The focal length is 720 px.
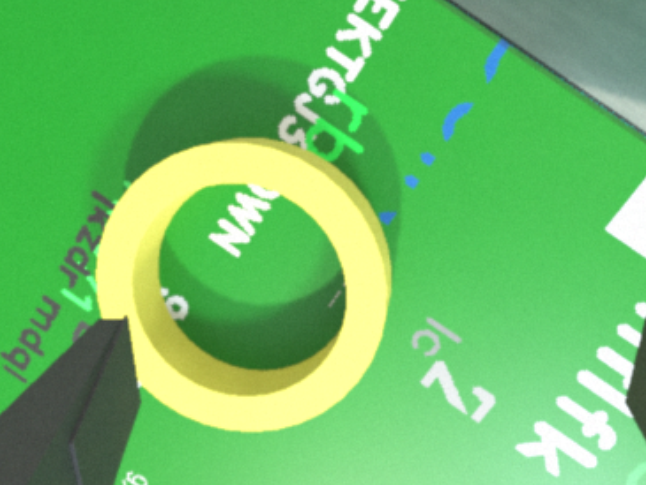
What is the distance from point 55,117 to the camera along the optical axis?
0.268 metres

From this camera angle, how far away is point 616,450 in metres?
0.261

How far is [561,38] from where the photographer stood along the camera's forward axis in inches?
28.86

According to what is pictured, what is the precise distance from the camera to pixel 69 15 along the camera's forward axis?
259 millimetres

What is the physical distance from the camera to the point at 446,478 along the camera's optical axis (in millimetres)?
274

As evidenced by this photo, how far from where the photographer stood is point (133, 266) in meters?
0.250

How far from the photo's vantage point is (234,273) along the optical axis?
270 mm

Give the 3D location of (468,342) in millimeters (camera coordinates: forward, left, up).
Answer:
(262, -53, -36)

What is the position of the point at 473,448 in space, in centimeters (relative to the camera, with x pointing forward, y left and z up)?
(27.0, -5.6, -7.7)

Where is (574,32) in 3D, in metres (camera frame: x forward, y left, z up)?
(0.663, -0.233, 0.194)

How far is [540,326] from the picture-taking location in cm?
25.6

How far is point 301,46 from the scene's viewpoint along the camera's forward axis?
0.816 ft
